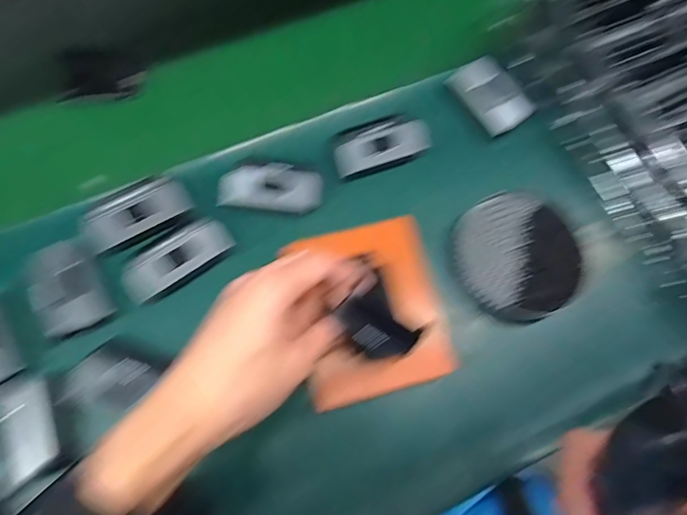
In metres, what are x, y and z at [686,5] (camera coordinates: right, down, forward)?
(0.312, -0.229, 0.401)

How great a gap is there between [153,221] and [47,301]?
10.2 centimetres

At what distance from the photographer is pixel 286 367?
0.247 metres

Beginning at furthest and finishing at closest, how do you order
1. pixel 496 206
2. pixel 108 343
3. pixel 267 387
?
1. pixel 496 206
2. pixel 108 343
3. pixel 267 387

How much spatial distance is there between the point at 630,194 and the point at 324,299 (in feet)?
0.999

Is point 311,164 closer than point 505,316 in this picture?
No

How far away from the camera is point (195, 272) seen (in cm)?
38.4

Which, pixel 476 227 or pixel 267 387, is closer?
pixel 267 387

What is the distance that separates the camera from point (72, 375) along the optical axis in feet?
1.136

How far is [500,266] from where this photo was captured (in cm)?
39.4

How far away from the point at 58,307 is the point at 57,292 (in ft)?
0.039

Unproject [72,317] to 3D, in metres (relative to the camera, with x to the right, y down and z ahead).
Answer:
(-0.219, 0.049, 0.356)

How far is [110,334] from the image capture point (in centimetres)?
36.4

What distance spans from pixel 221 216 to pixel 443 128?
23.0 centimetres

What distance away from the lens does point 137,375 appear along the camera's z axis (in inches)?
13.01

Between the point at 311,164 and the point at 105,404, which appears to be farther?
the point at 311,164

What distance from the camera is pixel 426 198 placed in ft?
1.495

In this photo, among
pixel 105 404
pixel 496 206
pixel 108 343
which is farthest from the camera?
pixel 496 206

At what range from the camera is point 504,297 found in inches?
15.10

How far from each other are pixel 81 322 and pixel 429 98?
0.367 metres

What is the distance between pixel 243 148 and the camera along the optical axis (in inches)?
16.09

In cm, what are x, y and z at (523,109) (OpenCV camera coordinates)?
(17.2, -14.2, 42.1)

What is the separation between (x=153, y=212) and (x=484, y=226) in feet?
0.968
